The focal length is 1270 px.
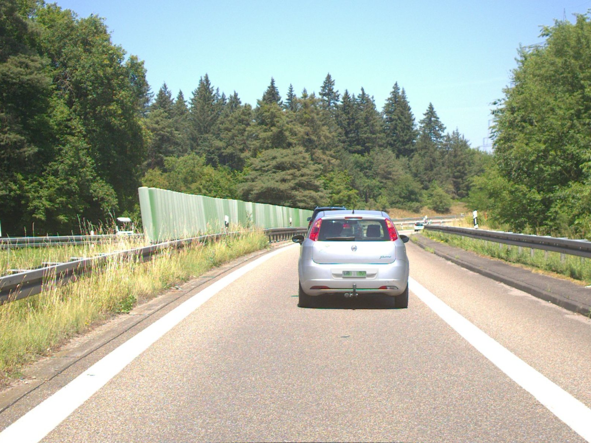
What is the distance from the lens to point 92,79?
72.4m

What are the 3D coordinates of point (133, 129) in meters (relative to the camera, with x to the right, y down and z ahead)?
(-9.48, -5.38, 74.07)

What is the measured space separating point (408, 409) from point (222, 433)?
1778mm

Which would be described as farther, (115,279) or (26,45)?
(26,45)

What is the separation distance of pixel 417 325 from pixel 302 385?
586cm

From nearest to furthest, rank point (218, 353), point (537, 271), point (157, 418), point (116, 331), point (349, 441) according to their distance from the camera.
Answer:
point (349, 441) < point (157, 418) < point (218, 353) < point (116, 331) < point (537, 271)

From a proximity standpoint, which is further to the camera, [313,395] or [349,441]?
[313,395]

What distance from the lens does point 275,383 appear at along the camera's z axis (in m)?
11.1

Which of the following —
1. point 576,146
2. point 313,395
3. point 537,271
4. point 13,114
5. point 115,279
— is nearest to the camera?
point 313,395

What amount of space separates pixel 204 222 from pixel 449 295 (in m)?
14.4

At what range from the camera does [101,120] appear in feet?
245

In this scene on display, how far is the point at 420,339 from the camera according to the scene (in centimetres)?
1483

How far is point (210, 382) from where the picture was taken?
11023 mm

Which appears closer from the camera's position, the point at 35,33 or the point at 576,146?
the point at 576,146

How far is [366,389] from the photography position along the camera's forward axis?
421 inches

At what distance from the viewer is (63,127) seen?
72.2 m

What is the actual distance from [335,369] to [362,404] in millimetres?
2043

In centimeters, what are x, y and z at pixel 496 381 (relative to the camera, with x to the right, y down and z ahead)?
(178, 141, 1117)

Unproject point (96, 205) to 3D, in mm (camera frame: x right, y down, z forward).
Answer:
(-11430, -948, 72875)

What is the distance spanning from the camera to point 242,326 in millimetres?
16242

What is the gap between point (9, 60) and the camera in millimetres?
70465

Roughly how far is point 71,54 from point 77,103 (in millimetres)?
5511

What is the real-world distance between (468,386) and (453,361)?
5.78 feet
